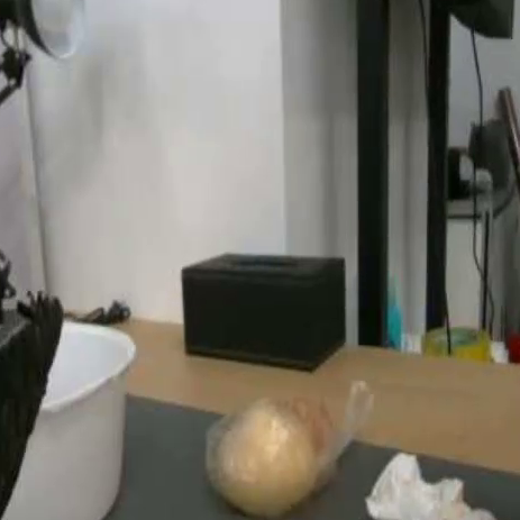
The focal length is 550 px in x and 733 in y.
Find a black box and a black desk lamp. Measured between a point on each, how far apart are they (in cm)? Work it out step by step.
Black box: pixel (273, 310), depth ≈ 70.9 cm
Black desk lamp: pixel (37, 1), depth ≈ 75.9 cm
Offset in the image plane ≈ 46.0 cm
Depth offset = 75.9 − 70.9 = 5.0 cm
Total distance = √(offset in the image plane² + depth offset²) = √(46.0² + 5.0²) = 46.3 cm
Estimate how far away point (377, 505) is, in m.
0.392
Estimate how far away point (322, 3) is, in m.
0.884
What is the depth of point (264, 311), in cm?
71.4
